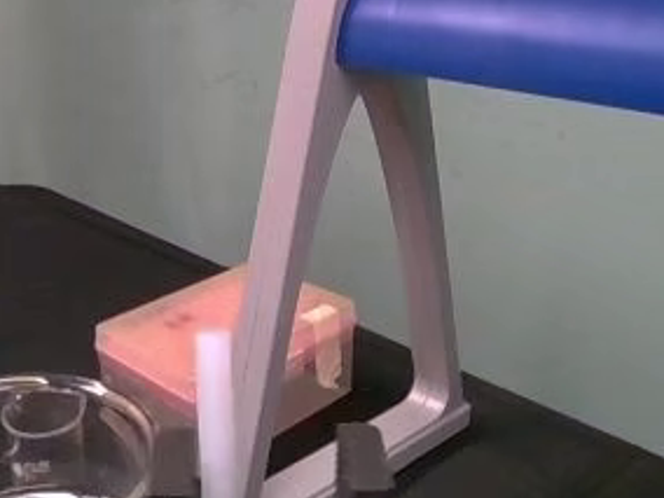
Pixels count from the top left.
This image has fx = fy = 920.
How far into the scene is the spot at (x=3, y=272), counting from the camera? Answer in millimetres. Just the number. 665
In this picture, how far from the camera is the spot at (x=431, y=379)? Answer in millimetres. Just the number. 481
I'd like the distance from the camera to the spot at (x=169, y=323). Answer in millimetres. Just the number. 483
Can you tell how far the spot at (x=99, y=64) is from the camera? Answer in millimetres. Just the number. 1224
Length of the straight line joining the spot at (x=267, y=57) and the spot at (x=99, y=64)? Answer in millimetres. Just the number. 353
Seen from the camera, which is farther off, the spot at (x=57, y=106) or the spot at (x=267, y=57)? spot at (x=57, y=106)
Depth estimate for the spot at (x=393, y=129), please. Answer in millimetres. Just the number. 401
